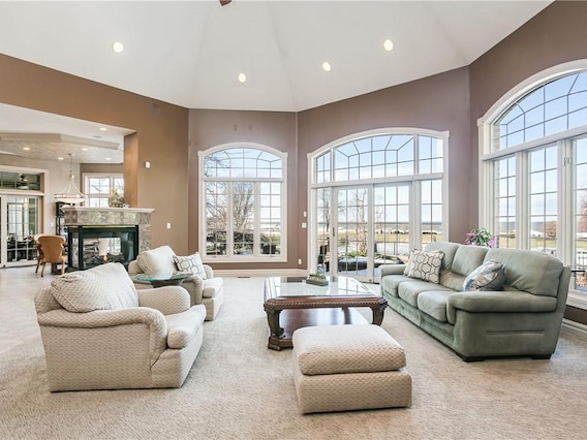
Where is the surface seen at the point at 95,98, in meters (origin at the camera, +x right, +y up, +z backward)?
(-3.46, 2.13, -6.08)

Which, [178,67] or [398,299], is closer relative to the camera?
[398,299]

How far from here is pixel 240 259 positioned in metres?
7.63

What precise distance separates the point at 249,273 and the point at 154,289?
4347 millimetres

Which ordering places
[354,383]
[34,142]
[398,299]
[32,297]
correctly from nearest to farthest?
[354,383]
[398,299]
[32,297]
[34,142]

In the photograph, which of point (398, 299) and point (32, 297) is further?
point (32, 297)

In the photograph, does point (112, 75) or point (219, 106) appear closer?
point (112, 75)

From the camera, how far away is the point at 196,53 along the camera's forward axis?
21.3 ft

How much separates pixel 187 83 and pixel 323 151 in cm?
307

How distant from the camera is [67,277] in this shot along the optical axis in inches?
98.6

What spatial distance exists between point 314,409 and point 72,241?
5.88 m

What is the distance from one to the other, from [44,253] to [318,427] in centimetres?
803

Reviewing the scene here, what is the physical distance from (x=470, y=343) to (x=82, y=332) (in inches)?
120

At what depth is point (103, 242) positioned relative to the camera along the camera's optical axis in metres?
6.60

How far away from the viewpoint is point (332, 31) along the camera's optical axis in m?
5.74

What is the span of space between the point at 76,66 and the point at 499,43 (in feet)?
21.2

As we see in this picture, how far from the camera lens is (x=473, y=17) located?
465cm

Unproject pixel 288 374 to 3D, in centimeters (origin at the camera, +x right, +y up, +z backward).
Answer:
(-3, -123, -275)

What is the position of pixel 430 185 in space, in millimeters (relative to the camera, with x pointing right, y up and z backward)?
(2382, 600, -5959)

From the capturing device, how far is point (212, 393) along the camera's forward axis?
2.46 meters

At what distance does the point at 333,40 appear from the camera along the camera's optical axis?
19.3 feet

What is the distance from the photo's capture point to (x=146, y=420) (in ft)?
6.98

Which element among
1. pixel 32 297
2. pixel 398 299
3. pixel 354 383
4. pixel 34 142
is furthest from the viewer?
pixel 34 142
